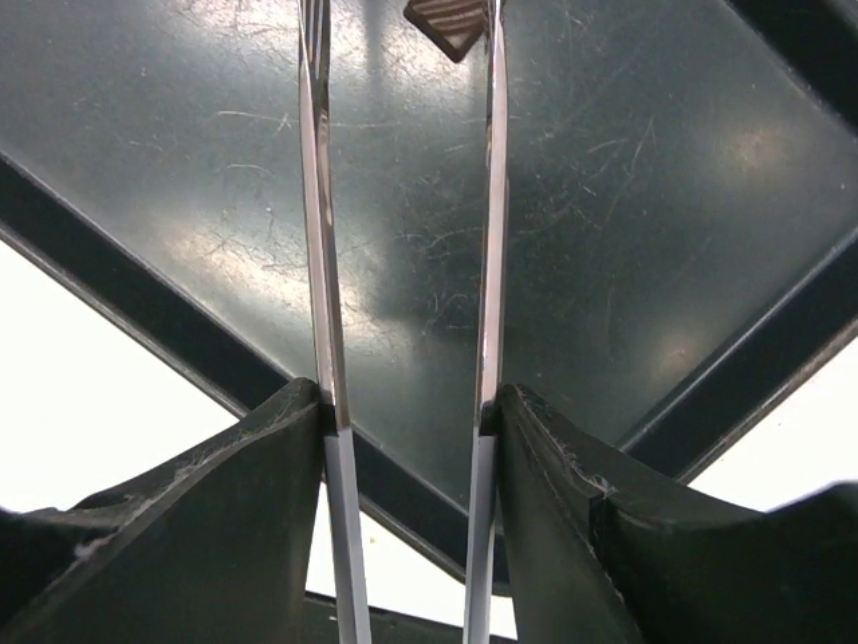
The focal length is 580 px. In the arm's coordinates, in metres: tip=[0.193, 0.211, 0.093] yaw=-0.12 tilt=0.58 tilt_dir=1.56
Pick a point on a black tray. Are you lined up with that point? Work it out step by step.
Black tray: at (744, 157)
Going straight down, the gripper lands at: (426, 303)
Offset right in the picture ≈ 0.116 m
Offset up in the picture ≈ 0.056 m
Picture right, in the arm's axes = (cos(yaw), sin(yaw)) = (cos(-0.12), sin(-0.12)) = (0.993, -0.120)
Picture up, in the arm's axes = (-sin(yaw), cos(yaw)) = (0.120, 0.993)
Move = offset right × picture right + offset up × picture up = 0.116 × (0.993, -0.120) + 0.056 × (0.120, 0.993) = (0.122, 0.042) m
Target = tip + move = (0.193, 0.211) + (0.122, 0.042) = (0.315, 0.253) m
Length of the move = √(0.122² + 0.042²) = 0.129 m
Lined up (within 0.02 m)? 0.129 ≥ 0.02, so no
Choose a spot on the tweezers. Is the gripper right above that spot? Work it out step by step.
Tweezers: at (330, 318)
Going straight down, the gripper lands at: (426, 303)
Offset right in the picture ≈ -0.017 m
Offset up in the picture ≈ 0.022 m (as if seen from straight overhead; perspective puts the point's pixel below the landing spot)
Picture right, in the arm's axes = (cos(yaw), sin(yaw)) = (cos(-0.12), sin(-0.12)) = (0.993, -0.120)
Picture up, in the arm's axes = (-sin(yaw), cos(yaw)) = (0.120, 0.993)
Move = offset right × picture right + offset up × picture up = -0.017 × (0.993, -0.120) + 0.022 × (0.120, 0.993) = (-0.014, 0.024) m
Target = tip + move = (0.193, 0.211) + (-0.014, 0.024) = (0.179, 0.235) m
Length of the move = √((-0.014)² + 0.024²) = 0.028 m
Lined up (within 0.02 m)? 0.028 ≥ 0.02, so no
